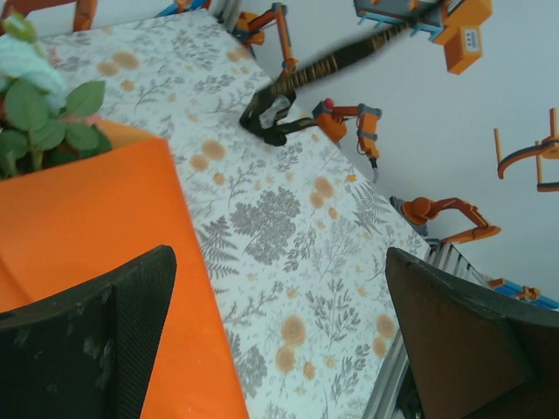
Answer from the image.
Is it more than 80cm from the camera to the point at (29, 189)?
no
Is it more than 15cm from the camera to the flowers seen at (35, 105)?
yes
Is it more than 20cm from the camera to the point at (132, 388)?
no
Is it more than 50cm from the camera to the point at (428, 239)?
yes
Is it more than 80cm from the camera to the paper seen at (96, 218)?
no
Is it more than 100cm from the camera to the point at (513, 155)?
no
